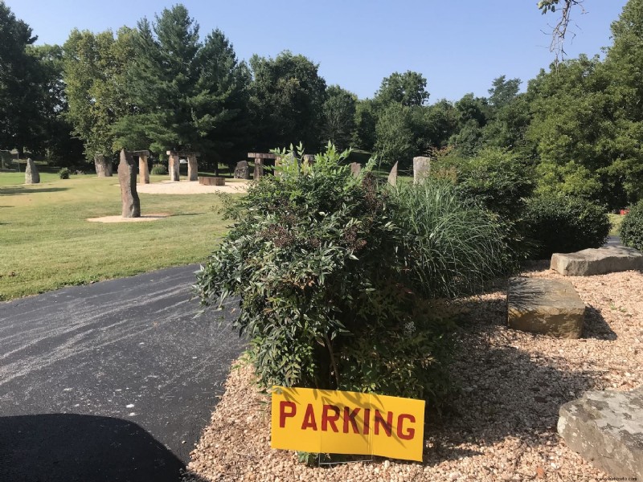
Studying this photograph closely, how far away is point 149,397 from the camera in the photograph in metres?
3.51

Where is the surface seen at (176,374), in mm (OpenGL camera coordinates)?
(-1260, -1162, -3877)

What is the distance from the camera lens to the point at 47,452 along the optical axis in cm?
283

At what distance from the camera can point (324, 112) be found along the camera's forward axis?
2163 inches

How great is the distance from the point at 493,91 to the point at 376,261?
280 feet

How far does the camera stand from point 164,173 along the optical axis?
3644 centimetres

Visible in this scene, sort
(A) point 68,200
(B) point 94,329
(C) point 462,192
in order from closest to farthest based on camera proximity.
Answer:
(B) point 94,329 < (C) point 462,192 < (A) point 68,200

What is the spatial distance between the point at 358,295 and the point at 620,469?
1641mm

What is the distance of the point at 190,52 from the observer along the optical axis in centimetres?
3591

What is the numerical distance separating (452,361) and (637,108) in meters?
17.5

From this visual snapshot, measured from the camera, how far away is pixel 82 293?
6.45 metres

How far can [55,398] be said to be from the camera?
3510 mm

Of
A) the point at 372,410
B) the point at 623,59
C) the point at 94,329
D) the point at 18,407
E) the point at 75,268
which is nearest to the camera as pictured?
the point at 372,410

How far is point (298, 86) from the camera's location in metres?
44.8

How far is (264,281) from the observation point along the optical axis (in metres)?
2.38

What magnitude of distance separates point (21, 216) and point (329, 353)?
1587 cm

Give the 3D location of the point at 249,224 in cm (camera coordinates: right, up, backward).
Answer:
(-47, 11, -289)

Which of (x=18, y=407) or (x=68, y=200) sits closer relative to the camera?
(x=18, y=407)

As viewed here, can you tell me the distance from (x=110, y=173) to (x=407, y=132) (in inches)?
1155

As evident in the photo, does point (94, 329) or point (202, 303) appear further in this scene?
point (94, 329)

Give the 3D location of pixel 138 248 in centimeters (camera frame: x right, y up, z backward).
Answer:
(-399, -17, -973)

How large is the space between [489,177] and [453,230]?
1.86m

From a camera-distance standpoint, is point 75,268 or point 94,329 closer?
point 94,329
